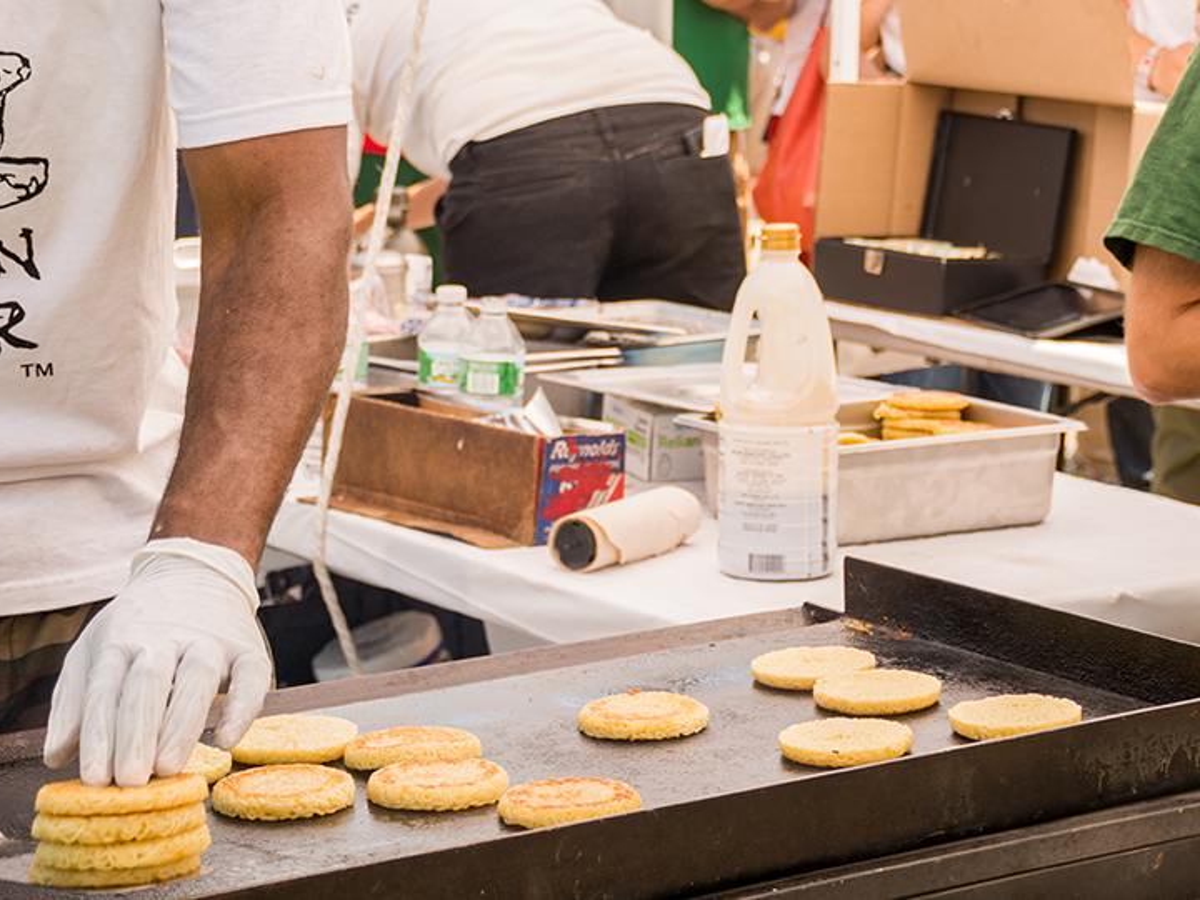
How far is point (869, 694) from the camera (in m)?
1.544
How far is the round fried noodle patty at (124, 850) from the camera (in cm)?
112.4
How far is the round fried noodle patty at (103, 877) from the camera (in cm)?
112.6
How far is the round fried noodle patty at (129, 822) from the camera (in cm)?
112.3
